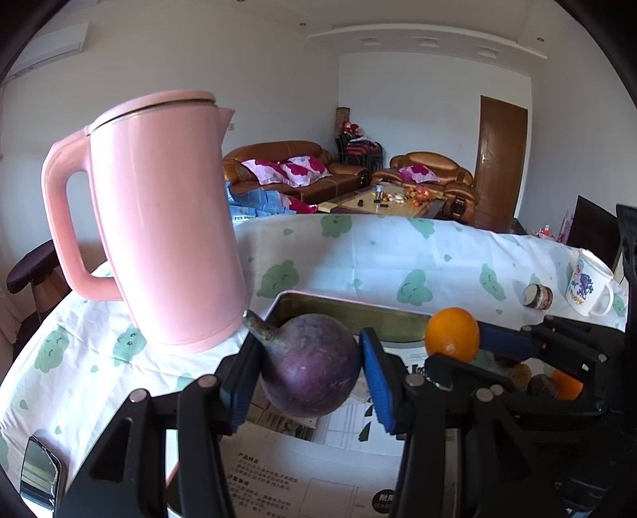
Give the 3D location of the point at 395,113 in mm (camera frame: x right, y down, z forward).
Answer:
(1434, -2734, 3344)

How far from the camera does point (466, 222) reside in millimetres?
2682

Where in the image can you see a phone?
(40, 477)

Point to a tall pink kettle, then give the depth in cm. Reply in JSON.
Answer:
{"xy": [163, 222], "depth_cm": 15.9}

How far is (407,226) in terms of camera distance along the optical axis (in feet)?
1.10

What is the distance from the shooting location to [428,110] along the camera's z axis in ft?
9.94

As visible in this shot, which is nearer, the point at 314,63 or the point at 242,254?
the point at 242,254

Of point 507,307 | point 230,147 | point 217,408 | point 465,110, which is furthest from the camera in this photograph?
point 465,110

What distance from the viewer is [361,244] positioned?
324mm

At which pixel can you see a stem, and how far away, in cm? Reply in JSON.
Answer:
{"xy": [260, 326], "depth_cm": 10.3}

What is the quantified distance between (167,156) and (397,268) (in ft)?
0.96

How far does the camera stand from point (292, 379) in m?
0.09

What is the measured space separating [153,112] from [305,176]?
2.56 meters

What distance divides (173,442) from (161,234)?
6.30 inches

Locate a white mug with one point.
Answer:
(589, 283)

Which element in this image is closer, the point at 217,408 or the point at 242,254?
the point at 217,408

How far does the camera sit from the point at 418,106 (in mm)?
3085

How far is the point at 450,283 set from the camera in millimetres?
302

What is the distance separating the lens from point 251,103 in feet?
7.79

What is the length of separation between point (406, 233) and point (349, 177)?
9.762ft

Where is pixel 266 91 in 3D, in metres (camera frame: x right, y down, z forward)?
(-0.578, -2.350, 2.468)

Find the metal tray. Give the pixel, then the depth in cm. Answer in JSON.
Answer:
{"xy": [350, 308], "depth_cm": 21.1}
